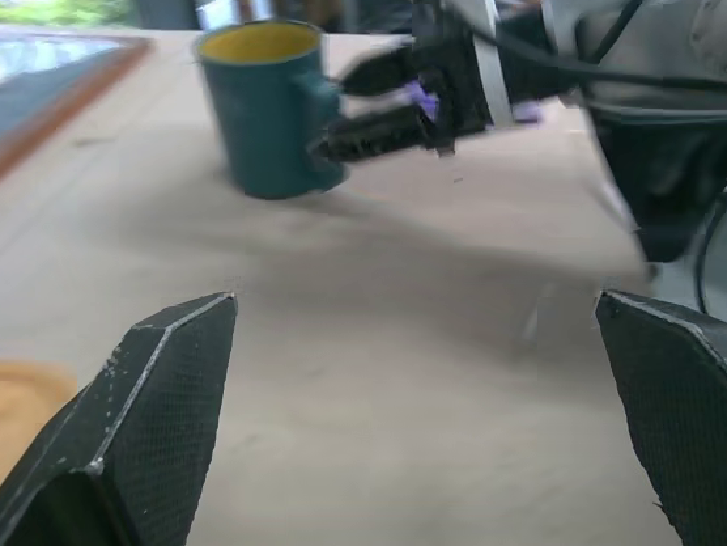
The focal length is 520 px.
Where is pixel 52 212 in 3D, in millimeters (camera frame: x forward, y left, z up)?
(335, 202, 39)

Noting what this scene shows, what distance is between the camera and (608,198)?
0.327 m

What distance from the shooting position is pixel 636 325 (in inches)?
3.24

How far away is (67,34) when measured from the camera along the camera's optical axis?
56.0cm

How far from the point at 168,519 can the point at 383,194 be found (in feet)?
0.930

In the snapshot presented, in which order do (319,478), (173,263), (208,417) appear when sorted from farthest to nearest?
(173,263)
(319,478)
(208,417)

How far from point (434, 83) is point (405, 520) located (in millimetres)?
198

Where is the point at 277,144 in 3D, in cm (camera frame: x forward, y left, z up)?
(31.3, 5.2, 7.7)

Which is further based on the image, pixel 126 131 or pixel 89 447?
pixel 126 131

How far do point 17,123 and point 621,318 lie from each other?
0.468 meters

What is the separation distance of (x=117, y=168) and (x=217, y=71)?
5.25 inches

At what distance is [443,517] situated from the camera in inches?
7.05

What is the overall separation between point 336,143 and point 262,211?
69 millimetres

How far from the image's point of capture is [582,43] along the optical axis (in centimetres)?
24.1

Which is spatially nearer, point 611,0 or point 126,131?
point 611,0

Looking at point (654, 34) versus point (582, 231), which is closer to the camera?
point (654, 34)

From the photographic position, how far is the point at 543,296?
25.8cm

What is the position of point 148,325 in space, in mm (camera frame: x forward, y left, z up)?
(75, 31, -8)

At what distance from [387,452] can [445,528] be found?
0.115 ft

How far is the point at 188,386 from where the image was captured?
0.251 feet

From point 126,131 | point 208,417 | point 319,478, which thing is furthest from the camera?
point 126,131

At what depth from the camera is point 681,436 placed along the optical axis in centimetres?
7.4

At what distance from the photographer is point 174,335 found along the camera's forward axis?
73 mm
